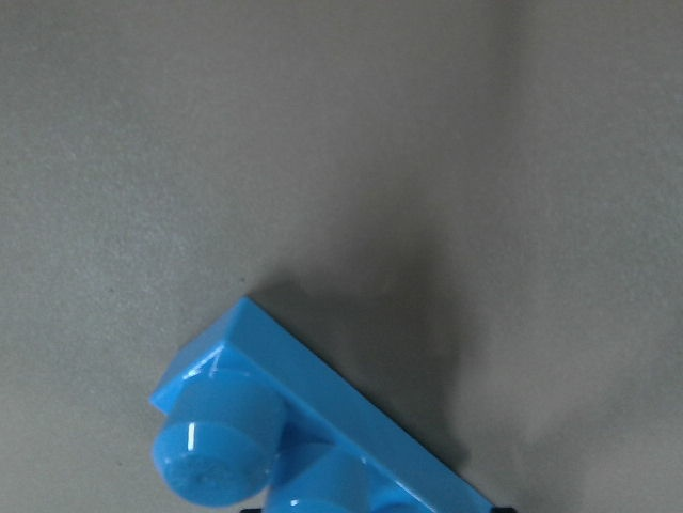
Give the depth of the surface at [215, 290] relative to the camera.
0.132 m.
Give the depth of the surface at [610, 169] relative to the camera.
0.111 m.
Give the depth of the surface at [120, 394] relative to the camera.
0.157 m.
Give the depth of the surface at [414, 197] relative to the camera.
0.114 m.
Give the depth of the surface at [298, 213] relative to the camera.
0.118 m.
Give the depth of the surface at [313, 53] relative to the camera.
0.101 m.
